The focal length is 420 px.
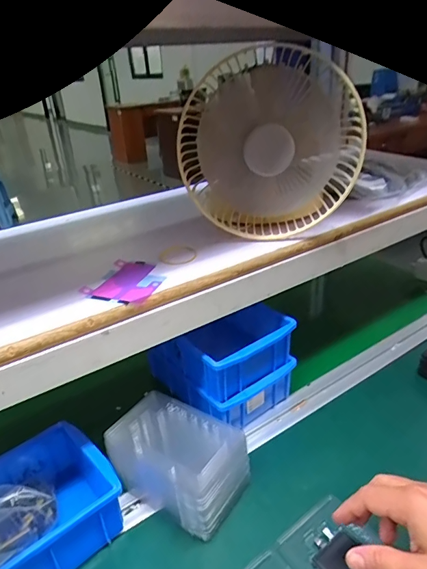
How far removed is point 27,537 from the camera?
0.40m

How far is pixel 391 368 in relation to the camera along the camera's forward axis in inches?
24.44

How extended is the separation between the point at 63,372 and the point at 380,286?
0.72 meters

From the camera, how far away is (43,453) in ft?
1.59

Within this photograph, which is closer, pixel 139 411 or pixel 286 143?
pixel 286 143

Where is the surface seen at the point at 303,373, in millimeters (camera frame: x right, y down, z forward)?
(246, 242, 1149)

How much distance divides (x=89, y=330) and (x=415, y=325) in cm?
59.7

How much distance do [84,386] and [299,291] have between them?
2.017ft

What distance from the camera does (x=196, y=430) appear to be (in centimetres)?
46.4

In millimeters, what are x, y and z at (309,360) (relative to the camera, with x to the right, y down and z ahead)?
(259, 203, 1132)

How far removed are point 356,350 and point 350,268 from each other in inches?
8.99

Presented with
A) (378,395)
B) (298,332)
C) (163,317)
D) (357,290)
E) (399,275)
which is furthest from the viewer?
(298,332)

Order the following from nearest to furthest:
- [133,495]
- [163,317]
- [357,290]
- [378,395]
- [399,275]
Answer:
[163,317] → [133,495] → [378,395] → [399,275] → [357,290]

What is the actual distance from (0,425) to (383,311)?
770mm

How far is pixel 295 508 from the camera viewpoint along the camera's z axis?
1.553 feet

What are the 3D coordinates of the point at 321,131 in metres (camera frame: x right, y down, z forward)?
(0.124, -0.176, 0.485)

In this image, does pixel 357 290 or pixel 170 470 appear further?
pixel 357 290

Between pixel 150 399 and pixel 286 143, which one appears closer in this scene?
pixel 286 143

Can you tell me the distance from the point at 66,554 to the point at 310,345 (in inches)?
33.19

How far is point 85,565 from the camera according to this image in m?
0.40

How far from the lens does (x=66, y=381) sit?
0.38 metres

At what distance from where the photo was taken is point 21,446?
46.4cm

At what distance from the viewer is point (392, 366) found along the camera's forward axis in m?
0.62
